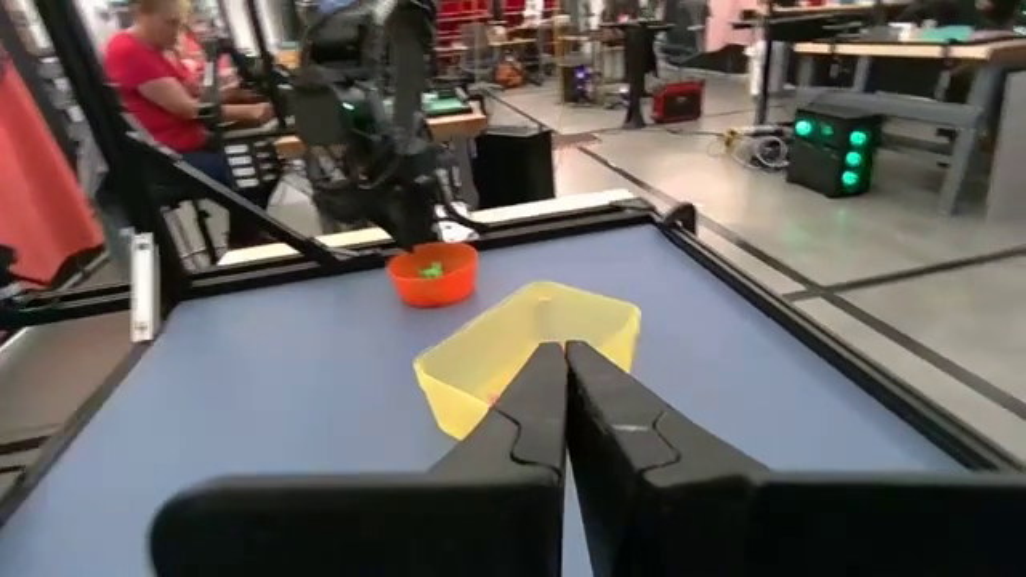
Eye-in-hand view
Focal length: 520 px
(1) gripper aperture needed for the orange bowl at (425,290) (centimeters)?
Solution: 11.6 cm.
(2) How far does the camera sit from the yellow tray at (468,367) (centimeters)?
Solution: 49.5 cm.
(3) Estimate depth: the orange bowl at (425,290). Answer in centimeters.
Solution: 65.0 cm.
